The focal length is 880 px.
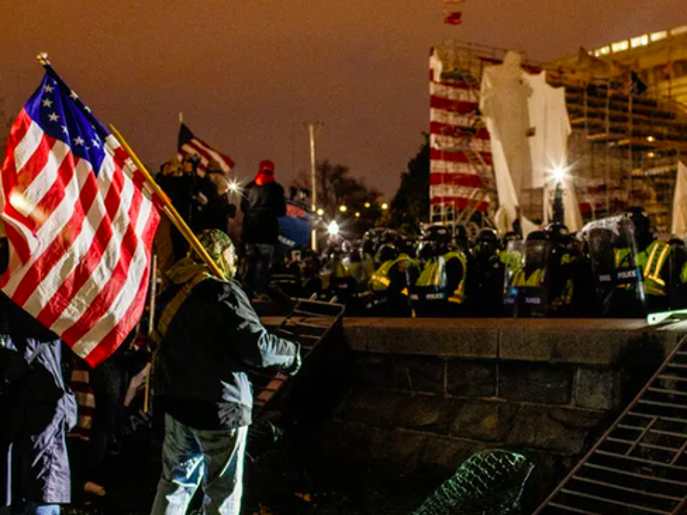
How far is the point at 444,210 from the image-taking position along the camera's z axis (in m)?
31.4

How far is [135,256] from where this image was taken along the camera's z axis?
19.9ft

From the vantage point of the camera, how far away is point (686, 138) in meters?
36.5

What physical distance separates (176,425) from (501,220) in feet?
59.8

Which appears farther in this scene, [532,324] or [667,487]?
[532,324]

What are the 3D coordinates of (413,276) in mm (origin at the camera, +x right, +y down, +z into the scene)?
(1007, 275, 12714)

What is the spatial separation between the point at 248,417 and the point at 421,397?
3.28 meters

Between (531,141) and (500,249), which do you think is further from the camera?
(531,141)

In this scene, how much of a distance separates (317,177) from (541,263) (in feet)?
192

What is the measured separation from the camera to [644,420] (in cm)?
678

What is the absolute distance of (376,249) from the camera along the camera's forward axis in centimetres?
1488

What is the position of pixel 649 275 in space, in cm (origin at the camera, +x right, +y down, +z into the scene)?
(339, 19, 964)

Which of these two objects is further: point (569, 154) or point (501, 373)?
point (569, 154)

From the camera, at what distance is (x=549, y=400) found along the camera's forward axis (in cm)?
743

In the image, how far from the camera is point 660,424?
6.70 metres

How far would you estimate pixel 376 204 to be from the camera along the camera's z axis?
211ft

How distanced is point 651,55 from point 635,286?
1639 inches

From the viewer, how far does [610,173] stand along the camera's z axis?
109ft

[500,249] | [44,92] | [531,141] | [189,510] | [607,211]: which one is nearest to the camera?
[44,92]

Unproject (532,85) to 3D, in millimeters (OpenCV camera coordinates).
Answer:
(5316, -4837, 24740)

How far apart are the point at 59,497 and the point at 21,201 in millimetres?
2002

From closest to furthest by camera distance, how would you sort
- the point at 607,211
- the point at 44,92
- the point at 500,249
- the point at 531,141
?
the point at 44,92 < the point at 500,249 < the point at 531,141 < the point at 607,211

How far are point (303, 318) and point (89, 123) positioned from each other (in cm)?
469
